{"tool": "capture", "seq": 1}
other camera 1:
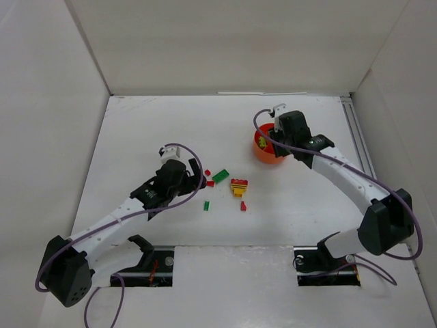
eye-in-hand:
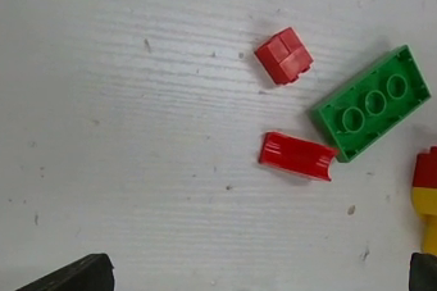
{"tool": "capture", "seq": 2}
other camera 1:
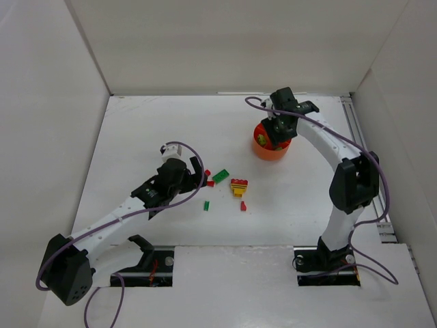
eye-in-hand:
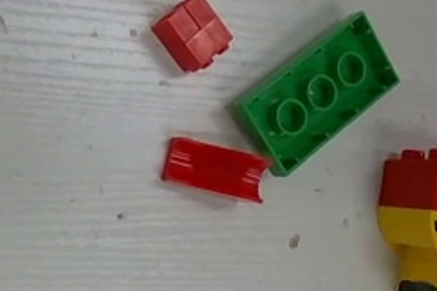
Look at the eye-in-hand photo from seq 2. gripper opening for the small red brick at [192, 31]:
21 millimetres
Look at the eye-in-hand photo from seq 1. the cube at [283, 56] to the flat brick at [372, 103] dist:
56 millimetres
